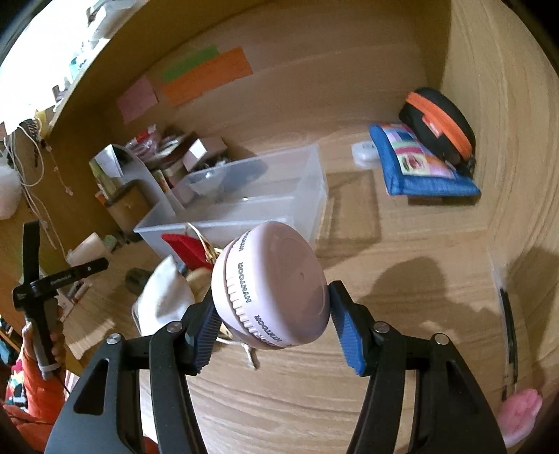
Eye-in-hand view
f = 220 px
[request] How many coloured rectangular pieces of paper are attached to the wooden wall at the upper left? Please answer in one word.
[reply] Three
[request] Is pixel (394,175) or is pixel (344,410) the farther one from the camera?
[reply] pixel (394,175)
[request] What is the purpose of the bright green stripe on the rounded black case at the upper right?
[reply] The stripe on the rounded black case is orange, not green, and its purpose is not evident from the photo.
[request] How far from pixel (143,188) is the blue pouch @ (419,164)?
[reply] approx. 51.2 cm
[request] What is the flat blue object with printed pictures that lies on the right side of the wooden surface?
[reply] It is a blue pouch.
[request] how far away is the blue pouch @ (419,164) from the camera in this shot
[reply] approx. 20.3 cm
